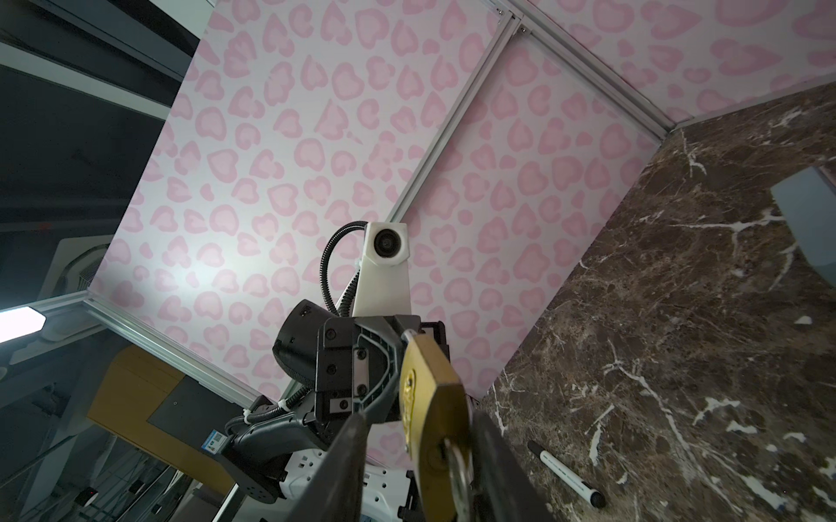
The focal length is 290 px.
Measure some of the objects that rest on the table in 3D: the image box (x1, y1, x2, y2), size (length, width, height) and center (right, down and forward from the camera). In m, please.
1. white marker pen: [527, 440, 606, 509]; [0.123, 0.016, 0.015]; [0.197, 0.267, 0.395] m

